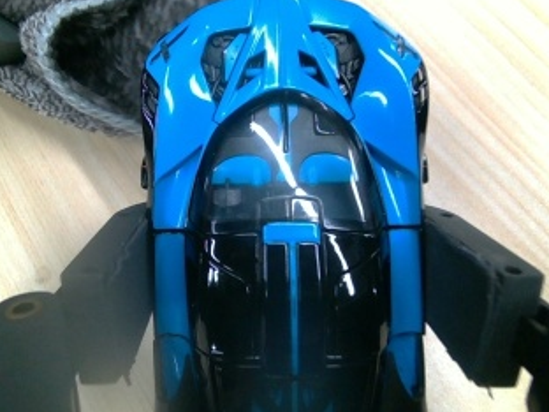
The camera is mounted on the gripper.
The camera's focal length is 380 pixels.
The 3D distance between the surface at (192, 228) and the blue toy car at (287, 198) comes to 2.0 cm.
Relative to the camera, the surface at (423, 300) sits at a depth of 8.0 cm.
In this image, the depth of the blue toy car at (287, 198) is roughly 7.4 cm.
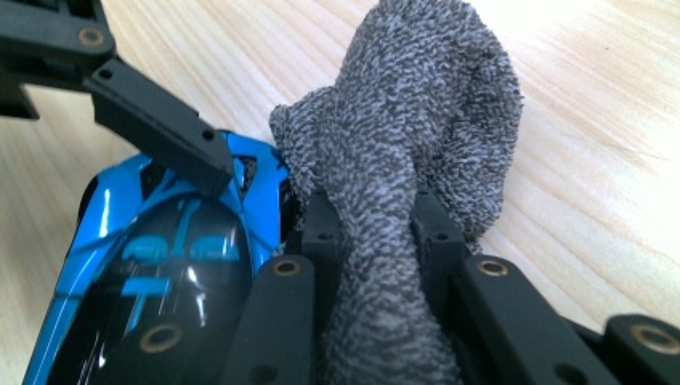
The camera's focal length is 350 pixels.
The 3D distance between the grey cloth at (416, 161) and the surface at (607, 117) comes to 11.4 cm.
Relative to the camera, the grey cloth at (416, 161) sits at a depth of 8.2 cm.
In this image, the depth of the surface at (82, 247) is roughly 9.8 cm.
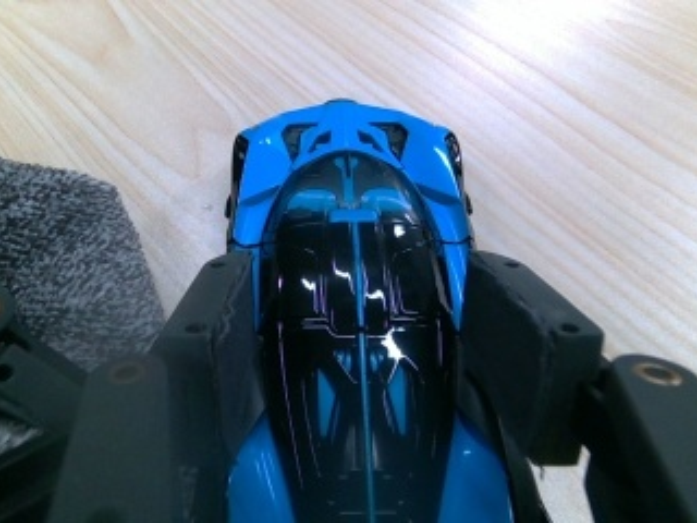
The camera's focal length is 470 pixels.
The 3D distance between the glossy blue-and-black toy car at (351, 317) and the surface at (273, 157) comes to 5.9 cm.
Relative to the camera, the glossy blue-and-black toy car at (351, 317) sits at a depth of 9.9 cm.
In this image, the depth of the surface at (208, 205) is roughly 15.5 cm.
